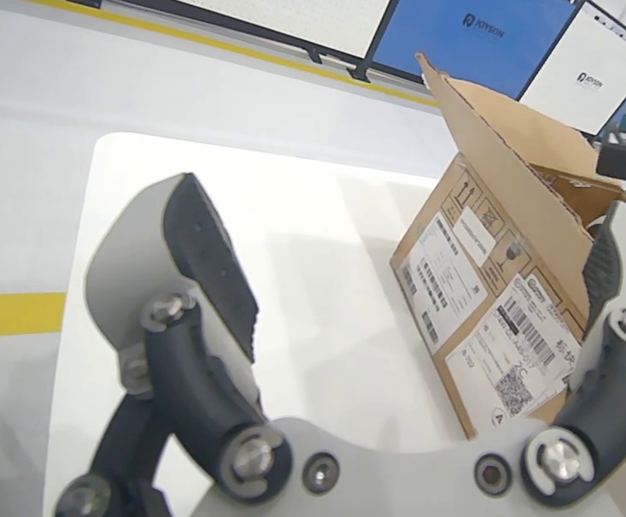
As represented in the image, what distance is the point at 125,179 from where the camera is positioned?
0.423 meters

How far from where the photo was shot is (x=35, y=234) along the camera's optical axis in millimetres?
1116

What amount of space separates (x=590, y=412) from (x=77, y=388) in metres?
0.303

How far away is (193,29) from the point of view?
2099 mm

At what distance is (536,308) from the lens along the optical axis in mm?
280

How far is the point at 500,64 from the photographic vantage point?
2.654 meters

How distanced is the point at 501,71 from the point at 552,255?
10.108 ft

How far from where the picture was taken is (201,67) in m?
1.889

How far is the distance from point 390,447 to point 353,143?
174.9 cm

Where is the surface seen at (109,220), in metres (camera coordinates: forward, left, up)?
(0.386, 0.171, 0.034)

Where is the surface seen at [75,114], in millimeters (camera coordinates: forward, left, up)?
(1437, 776, 474)

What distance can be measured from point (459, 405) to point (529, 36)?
3.116 metres

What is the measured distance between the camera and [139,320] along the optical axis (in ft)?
0.293

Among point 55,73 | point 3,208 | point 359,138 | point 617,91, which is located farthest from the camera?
point 617,91

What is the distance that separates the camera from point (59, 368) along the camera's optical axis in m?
0.301

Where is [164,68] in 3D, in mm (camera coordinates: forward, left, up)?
(1797, 646, 813)

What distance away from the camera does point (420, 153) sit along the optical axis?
211.3cm

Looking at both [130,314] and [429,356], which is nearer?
[130,314]

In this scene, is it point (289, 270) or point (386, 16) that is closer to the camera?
point (289, 270)

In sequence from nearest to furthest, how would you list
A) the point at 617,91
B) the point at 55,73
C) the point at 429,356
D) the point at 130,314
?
the point at 130,314
the point at 429,356
the point at 55,73
the point at 617,91

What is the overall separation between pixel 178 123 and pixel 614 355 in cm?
170.0

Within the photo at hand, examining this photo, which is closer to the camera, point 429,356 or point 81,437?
point 81,437

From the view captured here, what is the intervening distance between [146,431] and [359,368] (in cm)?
29.5
